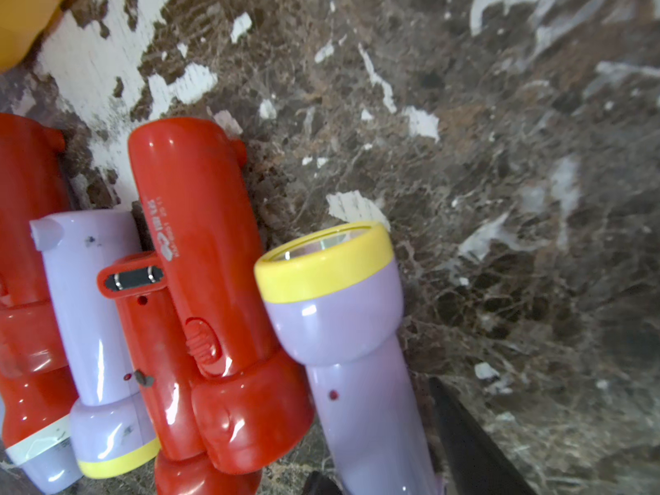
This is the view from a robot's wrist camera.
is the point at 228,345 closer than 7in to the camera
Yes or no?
Yes.

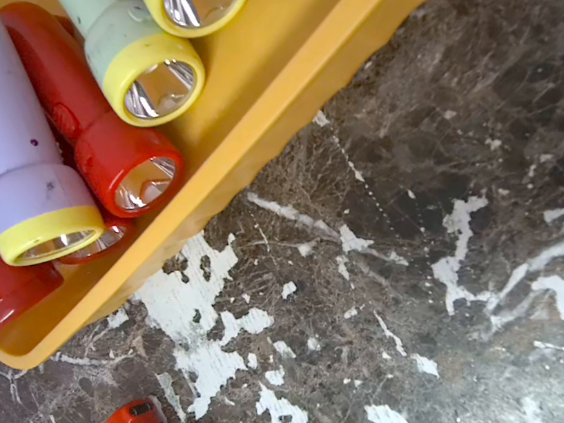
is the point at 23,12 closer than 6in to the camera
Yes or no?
No.

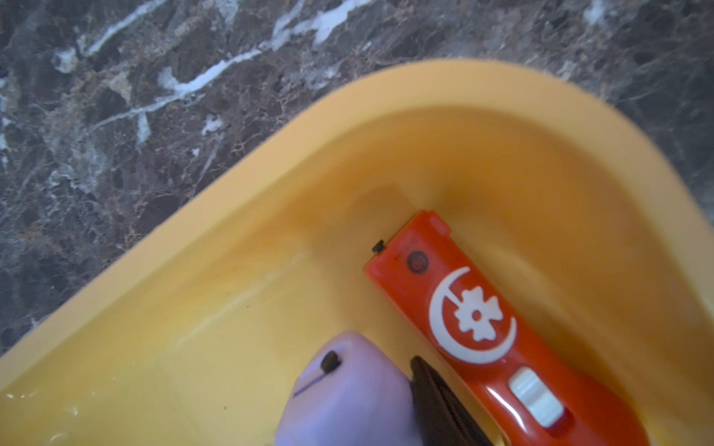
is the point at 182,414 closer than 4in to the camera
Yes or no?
No.

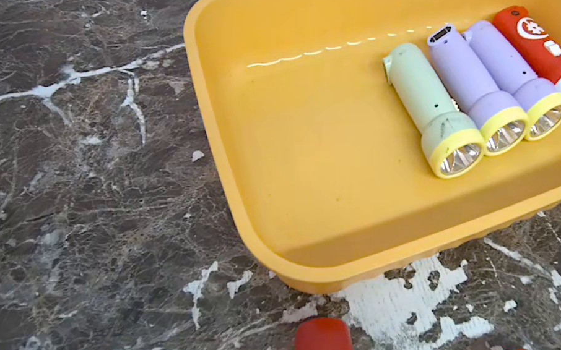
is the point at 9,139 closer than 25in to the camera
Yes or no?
Yes.

